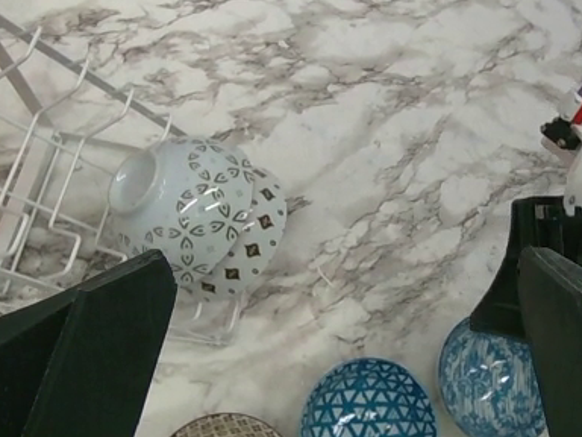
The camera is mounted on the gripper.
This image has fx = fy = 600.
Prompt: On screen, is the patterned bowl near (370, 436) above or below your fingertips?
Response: below

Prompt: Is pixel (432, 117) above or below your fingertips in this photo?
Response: above

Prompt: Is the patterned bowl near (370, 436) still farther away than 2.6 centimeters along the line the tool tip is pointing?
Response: yes

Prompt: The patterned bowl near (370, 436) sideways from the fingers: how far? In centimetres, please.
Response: 0.5 centimeters right

